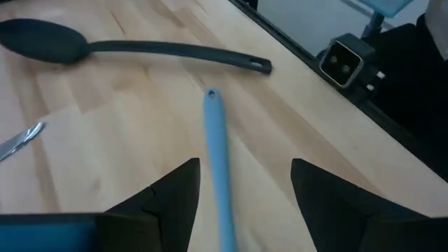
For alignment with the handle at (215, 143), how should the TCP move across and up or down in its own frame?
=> left: 0.022 metres, down: 0.039 metres
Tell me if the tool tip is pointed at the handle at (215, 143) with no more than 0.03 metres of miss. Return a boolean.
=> false
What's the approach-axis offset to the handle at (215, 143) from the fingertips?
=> about 0.117 metres
